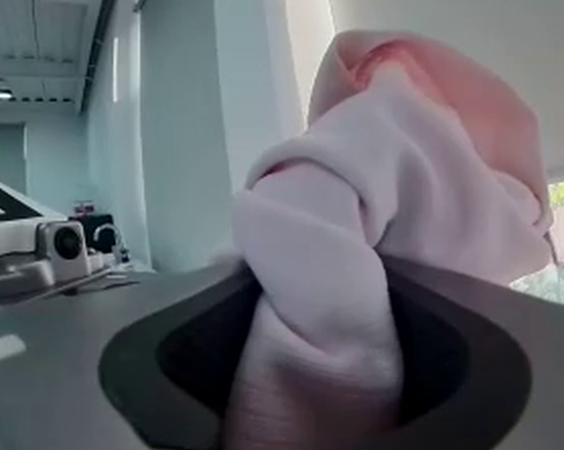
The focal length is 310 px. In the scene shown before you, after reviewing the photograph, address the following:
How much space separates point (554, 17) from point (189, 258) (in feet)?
5.007

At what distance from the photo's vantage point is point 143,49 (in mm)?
1735

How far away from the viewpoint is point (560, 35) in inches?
9.48

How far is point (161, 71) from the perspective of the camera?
1.445 metres

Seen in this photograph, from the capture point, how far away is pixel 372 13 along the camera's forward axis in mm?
447

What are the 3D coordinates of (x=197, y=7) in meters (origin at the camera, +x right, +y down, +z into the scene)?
(-0.382, -0.859, 1.019)

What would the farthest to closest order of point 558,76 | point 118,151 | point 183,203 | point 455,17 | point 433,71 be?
point 118,151 > point 183,203 > point 455,17 > point 558,76 > point 433,71

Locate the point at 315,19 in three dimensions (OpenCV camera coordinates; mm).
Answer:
(60, -400, 501)

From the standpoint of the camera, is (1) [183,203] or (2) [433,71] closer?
(2) [433,71]

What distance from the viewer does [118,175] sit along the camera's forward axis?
1919mm

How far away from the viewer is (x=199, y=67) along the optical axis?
3.510 ft

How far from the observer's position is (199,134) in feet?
3.763

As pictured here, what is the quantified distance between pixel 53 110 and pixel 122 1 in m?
3.991

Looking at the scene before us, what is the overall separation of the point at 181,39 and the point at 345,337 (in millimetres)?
1470

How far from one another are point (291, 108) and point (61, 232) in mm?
421

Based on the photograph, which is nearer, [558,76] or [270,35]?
[558,76]

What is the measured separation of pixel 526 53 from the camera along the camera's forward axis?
286 millimetres
